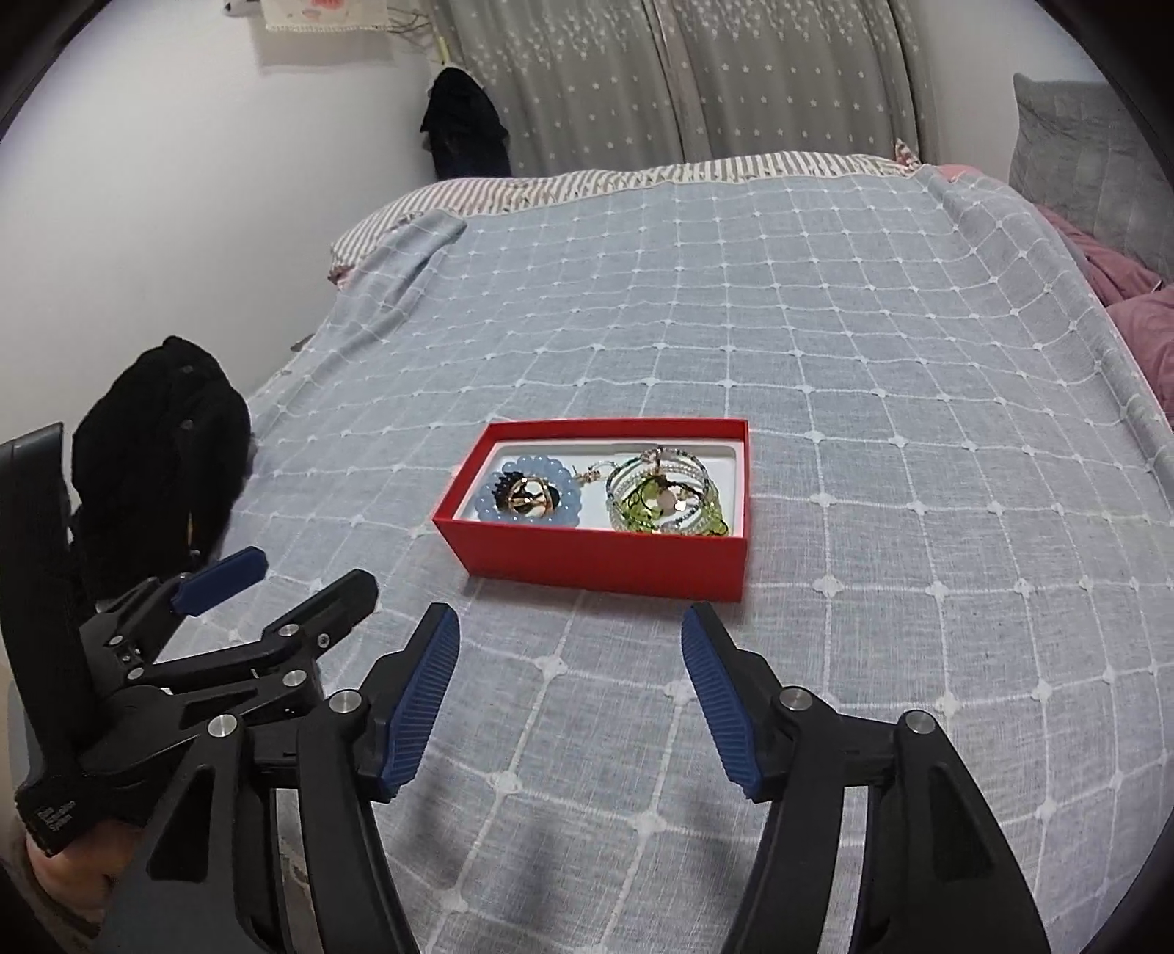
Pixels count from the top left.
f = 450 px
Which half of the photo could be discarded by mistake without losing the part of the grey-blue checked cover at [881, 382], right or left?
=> Left
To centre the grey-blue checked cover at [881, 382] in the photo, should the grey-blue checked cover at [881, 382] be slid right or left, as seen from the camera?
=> Left
